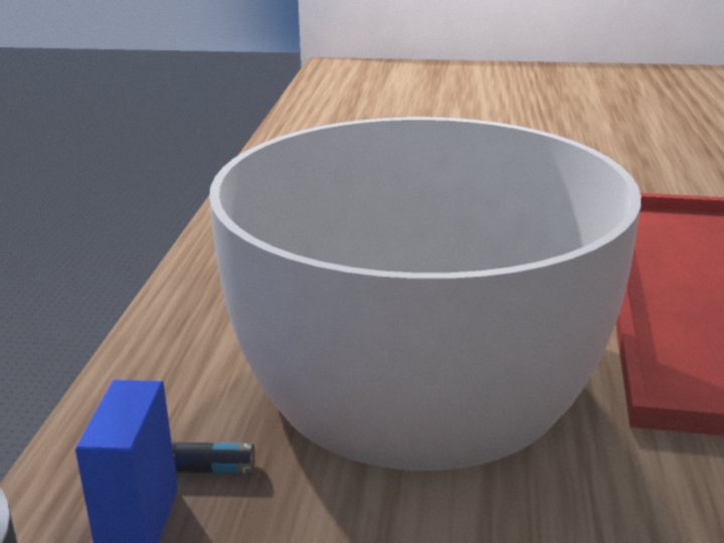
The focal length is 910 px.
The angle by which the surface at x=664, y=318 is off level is 0 degrees.
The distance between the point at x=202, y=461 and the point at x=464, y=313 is 6 in.
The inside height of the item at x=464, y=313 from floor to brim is 5 in.
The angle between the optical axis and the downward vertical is 63 degrees.
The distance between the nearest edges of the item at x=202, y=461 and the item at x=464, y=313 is 1 in.
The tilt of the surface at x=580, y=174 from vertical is 1 degree.
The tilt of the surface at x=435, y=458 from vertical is 28 degrees.
